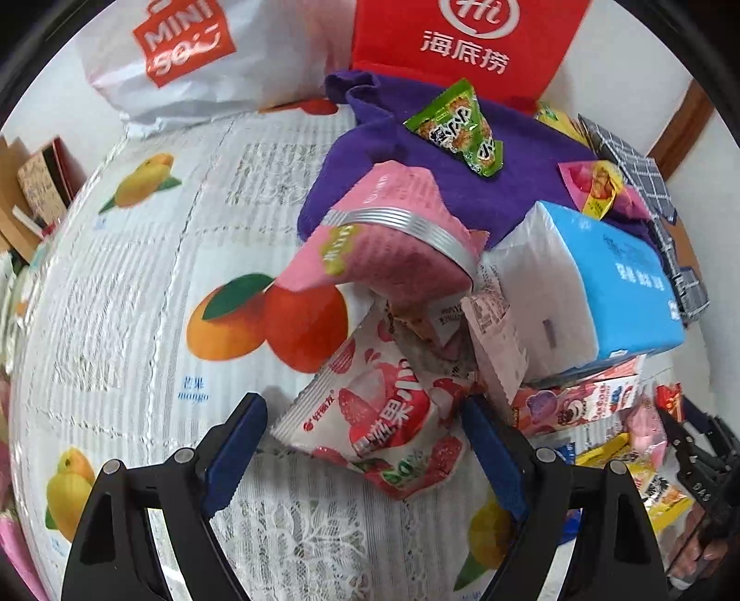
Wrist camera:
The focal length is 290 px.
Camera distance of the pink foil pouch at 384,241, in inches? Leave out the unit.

3.7

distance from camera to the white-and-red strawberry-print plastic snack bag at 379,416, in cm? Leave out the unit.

9.8

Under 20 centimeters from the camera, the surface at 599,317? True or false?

true

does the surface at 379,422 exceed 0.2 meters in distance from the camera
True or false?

false

